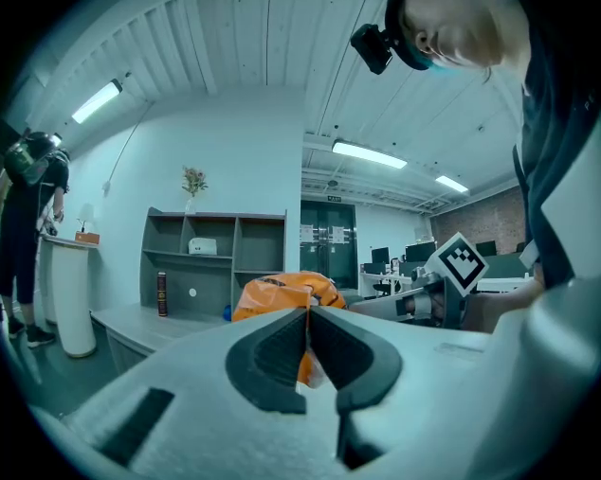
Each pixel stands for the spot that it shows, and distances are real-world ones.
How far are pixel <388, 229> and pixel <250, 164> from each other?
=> 14.4 ft
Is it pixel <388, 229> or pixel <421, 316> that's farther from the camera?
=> pixel <388, 229>
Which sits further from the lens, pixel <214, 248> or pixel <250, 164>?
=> pixel <250, 164>
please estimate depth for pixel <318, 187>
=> 11.1 ft
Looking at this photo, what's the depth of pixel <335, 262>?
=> 12.0 ft
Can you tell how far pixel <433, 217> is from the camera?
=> 13.7 ft
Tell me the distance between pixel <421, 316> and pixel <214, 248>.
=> 2.8 ft
